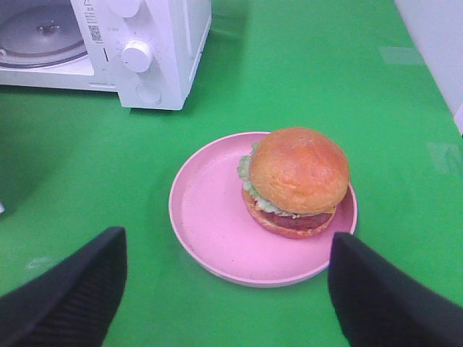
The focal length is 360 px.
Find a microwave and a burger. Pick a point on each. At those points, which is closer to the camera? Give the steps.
Microwave: at (134, 48), depth ~ 44.3 cm
Burger: at (294, 173), depth ~ 34.7 cm
Depths: 34.7 < 44.3
Answer: burger
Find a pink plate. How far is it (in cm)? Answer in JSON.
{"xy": [215, 229], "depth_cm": 41.2}
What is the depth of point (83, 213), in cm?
43.3
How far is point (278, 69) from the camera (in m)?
0.627
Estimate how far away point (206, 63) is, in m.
0.637
